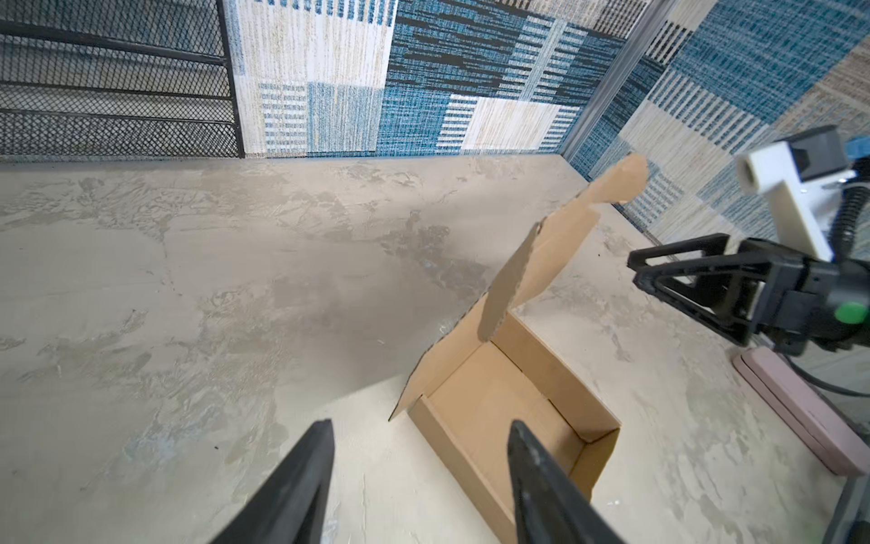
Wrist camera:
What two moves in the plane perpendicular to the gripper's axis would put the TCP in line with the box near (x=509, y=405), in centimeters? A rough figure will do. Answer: right: 10 centimetres / down: 20 centimetres
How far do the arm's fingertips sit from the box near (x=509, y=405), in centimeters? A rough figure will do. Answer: 28 centimetres
